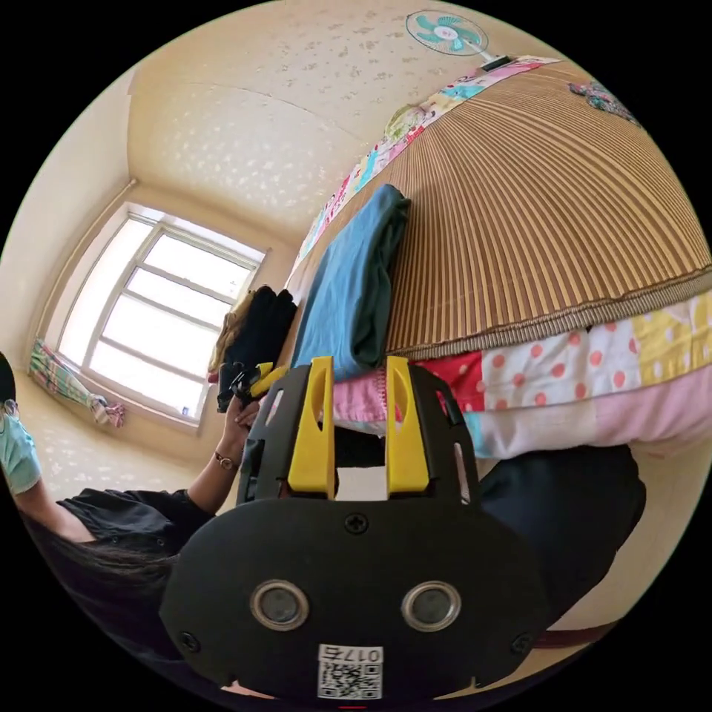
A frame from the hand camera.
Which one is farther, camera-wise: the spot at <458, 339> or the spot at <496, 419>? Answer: The spot at <458, 339>
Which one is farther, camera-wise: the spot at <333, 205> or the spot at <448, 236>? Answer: The spot at <333, 205>
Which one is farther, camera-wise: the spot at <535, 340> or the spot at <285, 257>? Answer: The spot at <285, 257>
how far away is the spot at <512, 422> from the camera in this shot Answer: Roughly 124 millimetres
